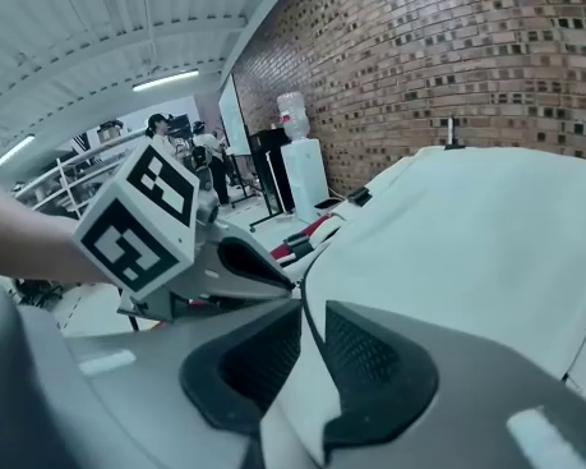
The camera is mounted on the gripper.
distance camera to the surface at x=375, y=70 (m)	0.93
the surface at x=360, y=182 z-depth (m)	1.60
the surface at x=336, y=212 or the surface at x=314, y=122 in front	surface at x=336, y=212
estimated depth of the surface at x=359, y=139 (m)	1.37
